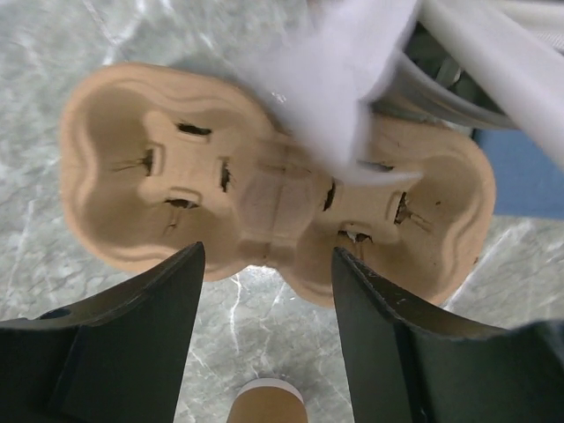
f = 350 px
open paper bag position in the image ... Can't see any open paper bag
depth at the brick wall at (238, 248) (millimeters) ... Brick wall not visible
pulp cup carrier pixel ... (177, 176)
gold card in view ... 0
